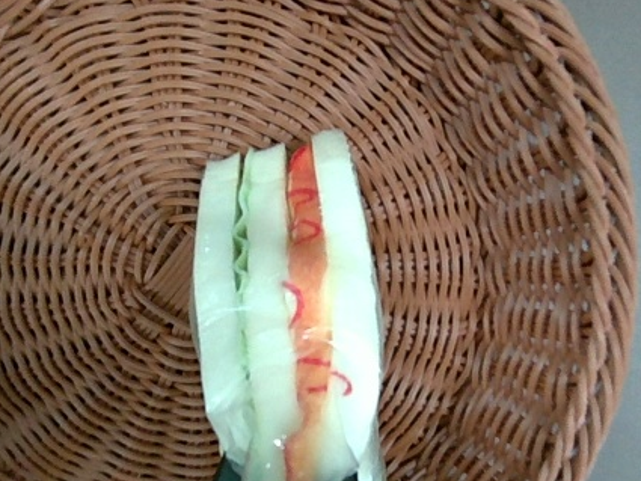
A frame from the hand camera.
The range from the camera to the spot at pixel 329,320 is 15 centimeters.
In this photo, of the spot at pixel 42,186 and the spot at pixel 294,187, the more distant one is the spot at pixel 42,186.
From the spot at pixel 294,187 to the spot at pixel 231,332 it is 5 centimeters.
